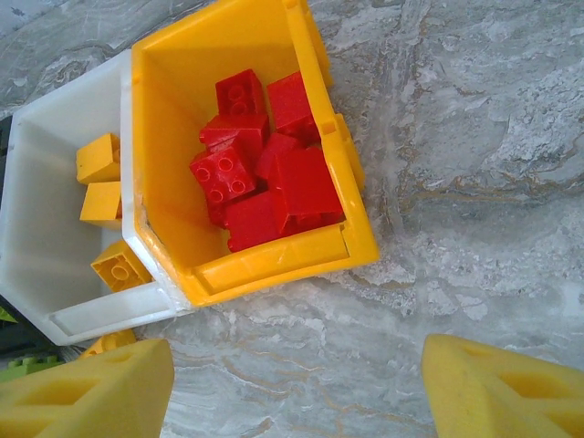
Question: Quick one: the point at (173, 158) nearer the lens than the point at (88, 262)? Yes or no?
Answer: yes

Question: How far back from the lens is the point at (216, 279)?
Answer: 21.3cm

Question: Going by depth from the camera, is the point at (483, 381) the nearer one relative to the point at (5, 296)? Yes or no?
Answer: yes

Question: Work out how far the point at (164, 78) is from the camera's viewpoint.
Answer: 25.4cm

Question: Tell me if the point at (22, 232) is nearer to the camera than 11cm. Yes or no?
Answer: no

